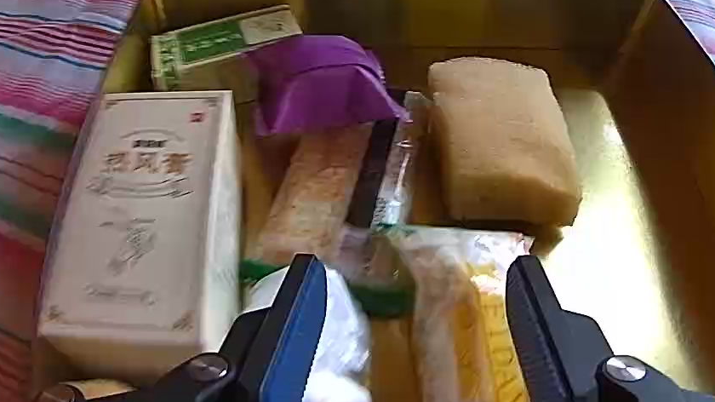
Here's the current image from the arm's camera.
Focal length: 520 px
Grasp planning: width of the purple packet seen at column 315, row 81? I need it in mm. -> 47 millimeters
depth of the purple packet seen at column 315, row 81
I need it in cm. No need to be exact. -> 19 centimeters
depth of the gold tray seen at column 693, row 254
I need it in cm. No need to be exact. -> 21 centimeters
